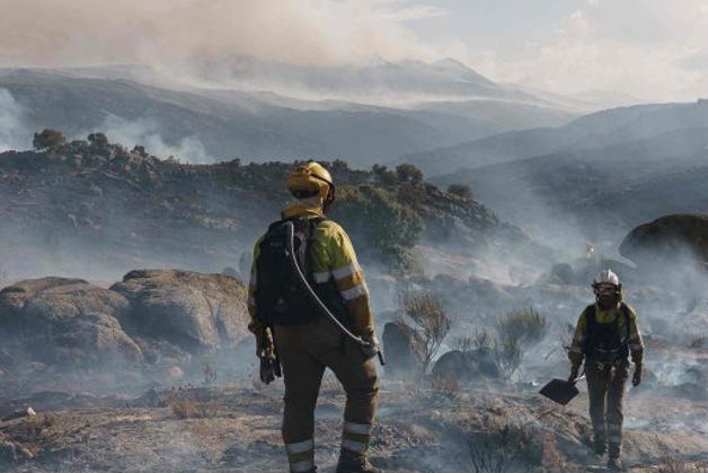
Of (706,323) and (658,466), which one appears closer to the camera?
(658,466)

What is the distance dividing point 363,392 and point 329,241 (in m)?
0.88

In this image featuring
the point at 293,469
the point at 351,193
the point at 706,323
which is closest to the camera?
the point at 293,469

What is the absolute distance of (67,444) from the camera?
7781 millimetres

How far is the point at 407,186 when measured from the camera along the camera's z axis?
111 ft

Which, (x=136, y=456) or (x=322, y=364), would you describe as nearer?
(x=322, y=364)

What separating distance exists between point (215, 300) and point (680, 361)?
26.0 ft

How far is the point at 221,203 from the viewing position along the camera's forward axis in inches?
1216

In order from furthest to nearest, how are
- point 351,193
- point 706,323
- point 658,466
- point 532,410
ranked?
point 351,193 > point 706,323 > point 532,410 > point 658,466

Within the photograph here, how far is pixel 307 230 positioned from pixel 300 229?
0.14 ft

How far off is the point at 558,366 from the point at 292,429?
30.0 ft

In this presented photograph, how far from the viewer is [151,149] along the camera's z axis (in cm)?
7841

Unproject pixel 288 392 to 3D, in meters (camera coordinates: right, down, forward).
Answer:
(-0.39, 0.92, 4.84)

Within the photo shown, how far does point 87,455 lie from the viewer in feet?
24.5

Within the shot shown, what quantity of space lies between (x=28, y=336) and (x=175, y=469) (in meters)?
6.83

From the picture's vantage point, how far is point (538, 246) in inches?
1219

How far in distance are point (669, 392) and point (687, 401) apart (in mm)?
544

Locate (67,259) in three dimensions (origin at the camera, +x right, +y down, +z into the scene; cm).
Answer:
(-841, 68, 2423)

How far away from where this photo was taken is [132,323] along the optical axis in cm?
1385

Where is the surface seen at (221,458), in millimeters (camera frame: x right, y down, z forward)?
(-1240, 2077, 7578)

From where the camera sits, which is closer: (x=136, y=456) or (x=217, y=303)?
(x=136, y=456)

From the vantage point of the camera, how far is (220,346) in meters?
14.0

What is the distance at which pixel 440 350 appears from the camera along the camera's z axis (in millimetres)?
14186
